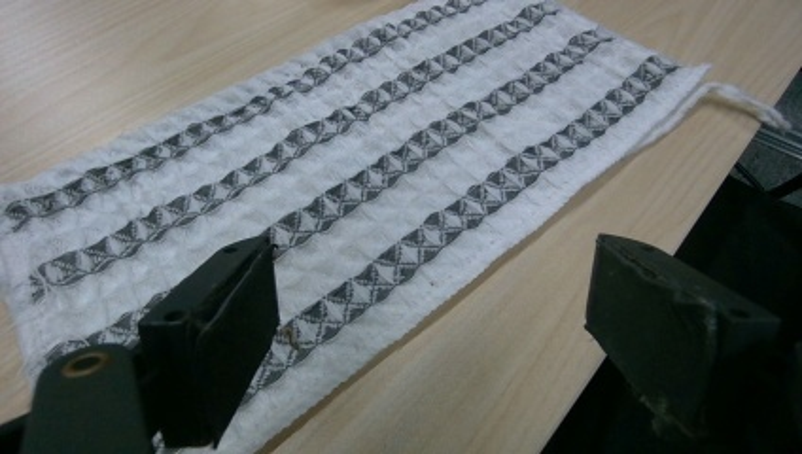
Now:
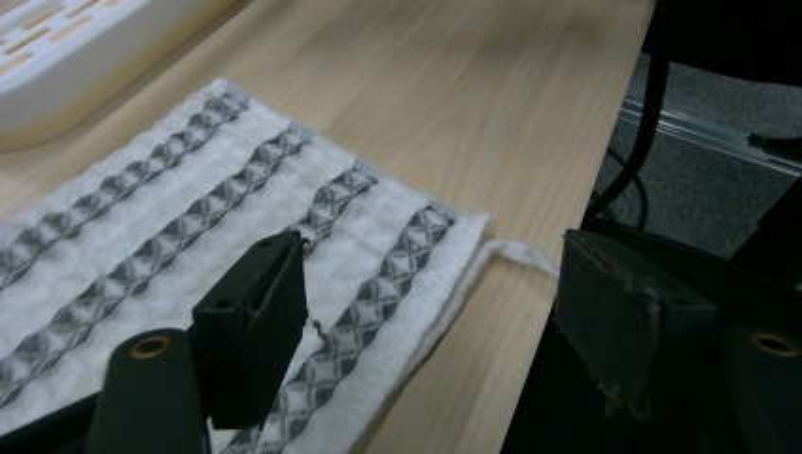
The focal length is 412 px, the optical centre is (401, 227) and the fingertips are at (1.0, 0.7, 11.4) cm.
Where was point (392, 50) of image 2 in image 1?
out of view
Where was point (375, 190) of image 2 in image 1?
[607, 45]
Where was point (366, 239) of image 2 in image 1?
[590, 83]
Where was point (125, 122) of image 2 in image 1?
out of view
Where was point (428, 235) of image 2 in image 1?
[646, 83]
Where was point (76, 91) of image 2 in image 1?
out of view
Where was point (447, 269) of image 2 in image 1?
[661, 106]
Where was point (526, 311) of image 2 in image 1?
[726, 140]
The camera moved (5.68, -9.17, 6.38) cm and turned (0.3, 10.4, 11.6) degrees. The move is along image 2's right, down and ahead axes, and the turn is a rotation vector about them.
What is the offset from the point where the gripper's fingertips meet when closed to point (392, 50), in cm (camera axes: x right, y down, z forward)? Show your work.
Match in image 1: out of view, so can't triangulate
Depth ~ 20.3 cm
Right of the camera = (x - centre x) * depth / focal length = (392 - 401) * 20.3 / 412 = -0.4 cm
Down from the camera = (y - centre y) * depth / focal length = (50 - 227) * 20.3 / 412 = -8.7 cm
From the fingertips = (right, down, depth) - fingertips = (-0.4, -8.7, 20.3) - (1.0, 0.7, 11.4) = (-1.4, -9.4, 8.9) cm
Between the fingers? no
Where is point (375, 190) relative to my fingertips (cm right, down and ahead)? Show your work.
Match in image 1: (607, 45)
Lens distortion: small
Corrected for the turn = (607, 45) rotated by (-0.3, -10.4, -11.6) degrees = (484, 31)
Parallax in y = 31 - 190 = -159 px
Pixels from centre = 31 - 227 = -196 px
Depth = (focal length * move down - pixels from centre * move ahead) / parallax = (412 * (-9.17) - (-196) * 6.38) / (-159) = (-3778.04 - (-1250.48)) / (-159) = -2527.56 / (-159) = 15.9 cm
Right of the camera = (x - centre x) * depth / focal length = (375 - 401) * 15.9 / 412 = -1.0 cm
Down from the camera = (y - centre y) * depth / focal length = (190 - 227) * 15.9 / 412 = -1.4 cm
From the fingertips = (right, down, depth) - fingertips = (-1.0, -1.4, 15.9) - (1.0, 0.7, 11.4) = (-2.0, -2.1, 4.5) cm
Between the fingers? no
